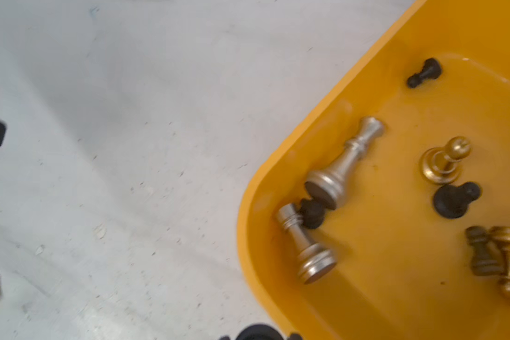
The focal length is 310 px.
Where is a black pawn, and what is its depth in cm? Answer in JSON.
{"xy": [451, 199], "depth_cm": 20.0}
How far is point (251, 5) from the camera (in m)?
0.295
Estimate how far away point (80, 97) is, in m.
0.283
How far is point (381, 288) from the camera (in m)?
0.198
